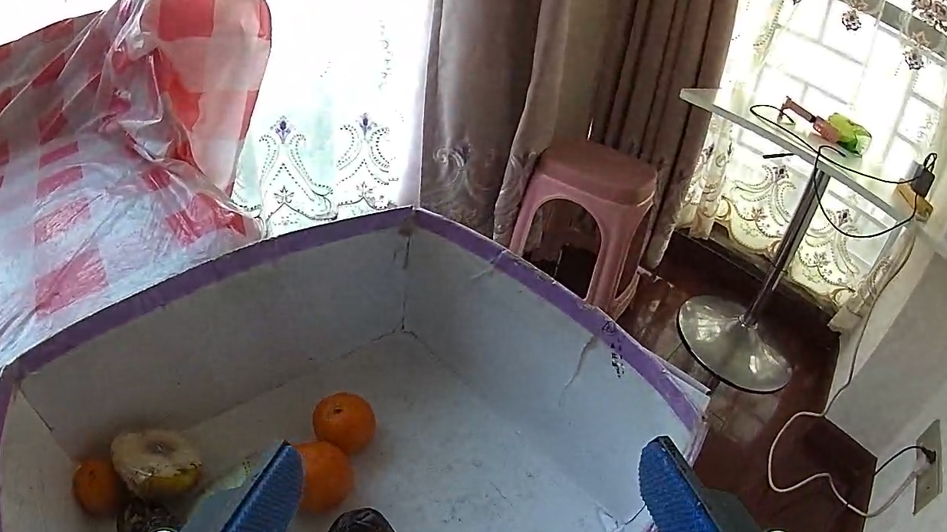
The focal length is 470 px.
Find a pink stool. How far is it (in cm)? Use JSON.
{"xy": [613, 184], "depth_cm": 98.8}
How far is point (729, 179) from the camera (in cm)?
143.9
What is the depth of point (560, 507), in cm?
28.0
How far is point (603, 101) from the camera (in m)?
1.316
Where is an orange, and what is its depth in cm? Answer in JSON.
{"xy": [344, 419], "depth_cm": 27.7}
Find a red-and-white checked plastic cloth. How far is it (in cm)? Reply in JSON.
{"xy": [148, 104], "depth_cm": 33.5}
